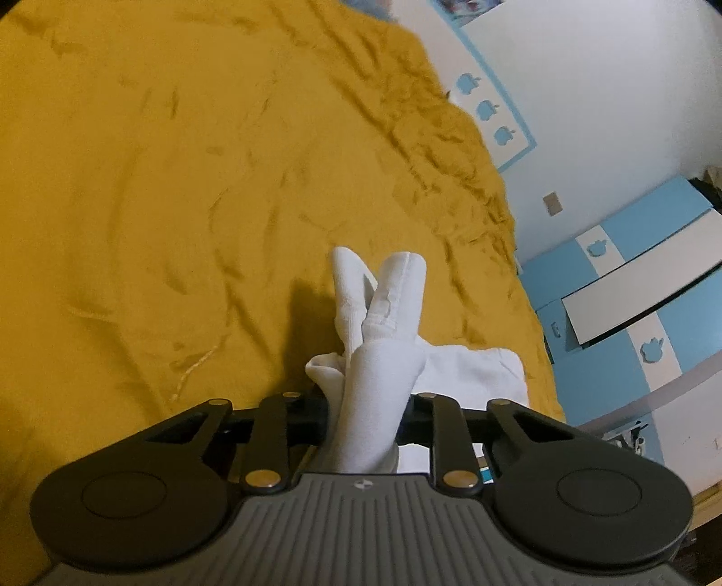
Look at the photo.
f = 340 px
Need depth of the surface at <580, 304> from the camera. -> 1646 millimeters.
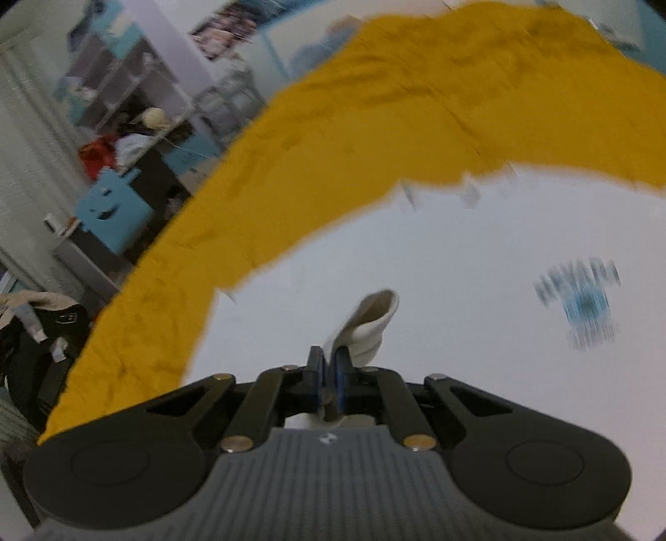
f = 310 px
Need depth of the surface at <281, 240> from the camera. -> 488 millimeters.
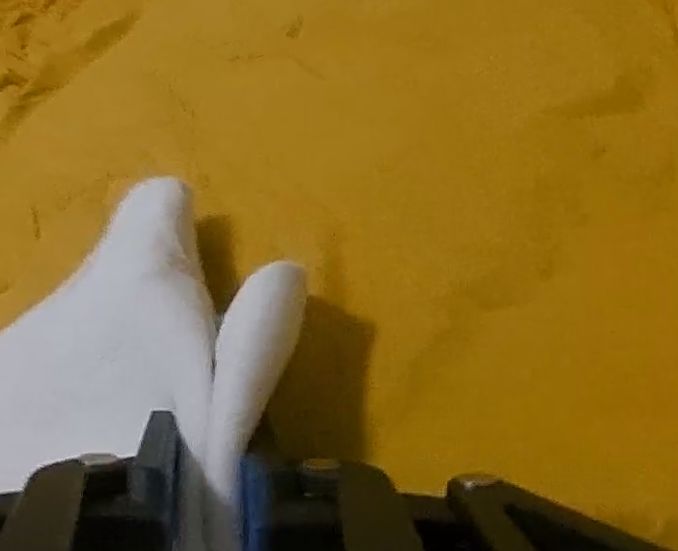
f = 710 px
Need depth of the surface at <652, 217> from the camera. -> 151 millimeters.
